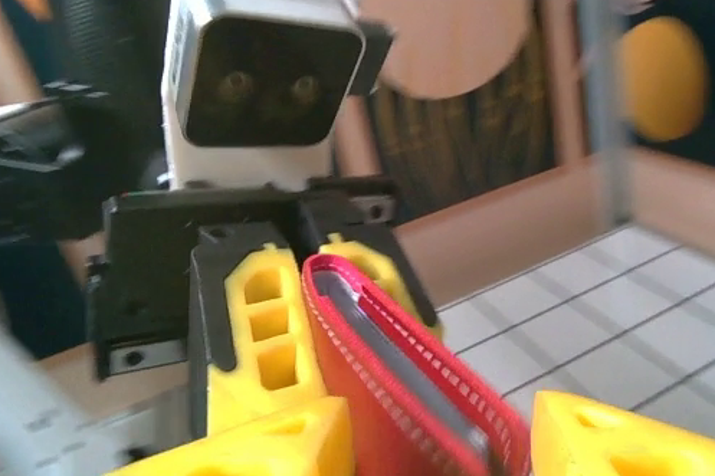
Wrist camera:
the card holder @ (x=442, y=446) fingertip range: 0.005 metres
